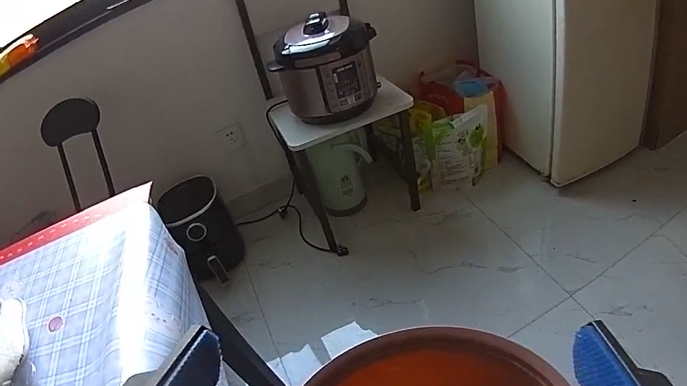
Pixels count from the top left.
the pressure cooker near <325, 65> measured width = 292 millimeters
the pressure cooker near <325, 65> z distance from camera = 1101 millimeters
the fridge near <567, 13> z distance from camera = 1071 millimeters
